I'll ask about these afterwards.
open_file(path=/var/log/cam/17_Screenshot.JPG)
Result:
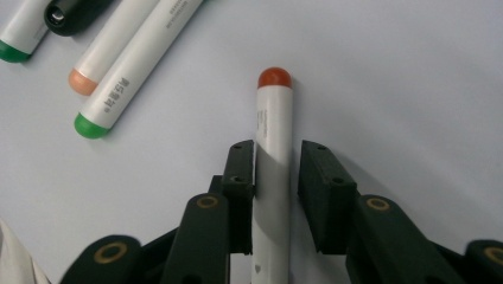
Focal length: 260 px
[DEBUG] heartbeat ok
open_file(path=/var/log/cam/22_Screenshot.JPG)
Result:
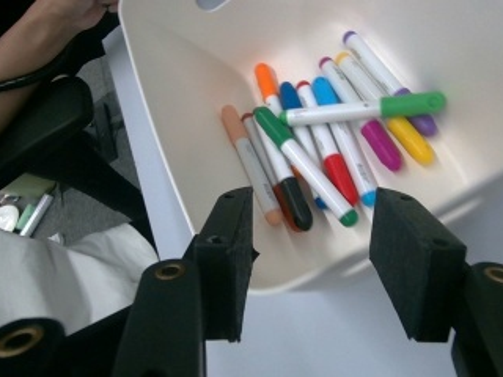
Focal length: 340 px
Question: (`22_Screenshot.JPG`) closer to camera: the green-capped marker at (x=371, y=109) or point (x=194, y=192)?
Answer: Point (x=194, y=192)

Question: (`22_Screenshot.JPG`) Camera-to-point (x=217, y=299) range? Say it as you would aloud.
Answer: Eight centimetres

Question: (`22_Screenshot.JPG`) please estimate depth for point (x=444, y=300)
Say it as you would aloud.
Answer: Seven centimetres

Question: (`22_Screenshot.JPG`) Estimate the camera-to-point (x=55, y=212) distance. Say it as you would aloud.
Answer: One hundred forty-seven centimetres

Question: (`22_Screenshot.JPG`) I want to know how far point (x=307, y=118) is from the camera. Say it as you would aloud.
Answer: Twenty-nine centimetres

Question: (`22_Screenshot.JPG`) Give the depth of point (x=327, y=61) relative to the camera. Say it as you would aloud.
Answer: Thirty-two centimetres

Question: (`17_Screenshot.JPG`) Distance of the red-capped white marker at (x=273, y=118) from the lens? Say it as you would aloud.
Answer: Eleven centimetres

